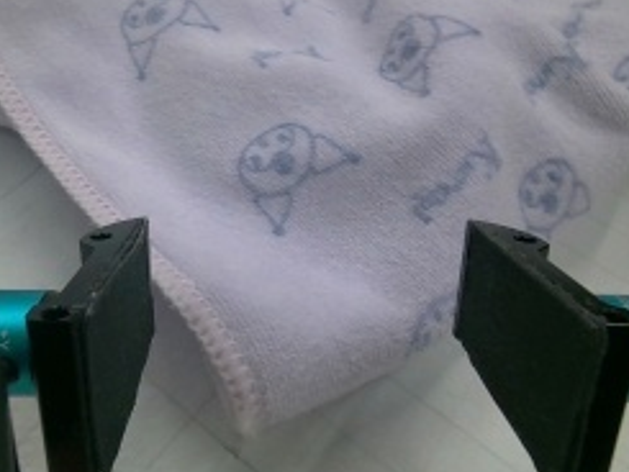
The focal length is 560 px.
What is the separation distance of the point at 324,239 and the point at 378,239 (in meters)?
0.013

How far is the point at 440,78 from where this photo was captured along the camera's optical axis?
0.539 feet

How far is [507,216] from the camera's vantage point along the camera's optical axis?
0.503 ft

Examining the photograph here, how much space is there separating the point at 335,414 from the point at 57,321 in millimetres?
84

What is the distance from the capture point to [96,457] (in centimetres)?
6.5

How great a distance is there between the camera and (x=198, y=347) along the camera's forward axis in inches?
5.27

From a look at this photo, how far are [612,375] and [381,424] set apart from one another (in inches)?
2.82

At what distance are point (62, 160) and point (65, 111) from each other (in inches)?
0.66

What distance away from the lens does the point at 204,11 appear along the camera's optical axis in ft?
0.509

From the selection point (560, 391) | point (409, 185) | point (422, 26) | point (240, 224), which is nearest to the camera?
point (560, 391)

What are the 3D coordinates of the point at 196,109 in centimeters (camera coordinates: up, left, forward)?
(3.1, 2.9, 13.4)

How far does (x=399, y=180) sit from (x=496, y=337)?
58mm

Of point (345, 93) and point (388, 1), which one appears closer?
point (345, 93)

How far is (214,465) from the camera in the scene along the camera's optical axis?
0.118 metres

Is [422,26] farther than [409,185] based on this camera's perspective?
Yes

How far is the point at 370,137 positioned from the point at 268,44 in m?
0.044

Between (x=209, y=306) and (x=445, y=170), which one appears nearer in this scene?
(x=209, y=306)

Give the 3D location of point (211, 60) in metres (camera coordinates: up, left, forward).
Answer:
(0.046, 0.027, 0.144)

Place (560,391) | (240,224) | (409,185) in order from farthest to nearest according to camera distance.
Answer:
(409,185)
(240,224)
(560,391)

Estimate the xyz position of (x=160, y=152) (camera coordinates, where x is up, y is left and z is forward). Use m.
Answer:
(0.019, 0.036, 0.127)

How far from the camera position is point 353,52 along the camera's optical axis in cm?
17.0

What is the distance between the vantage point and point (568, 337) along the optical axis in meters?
0.074

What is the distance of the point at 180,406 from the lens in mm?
124
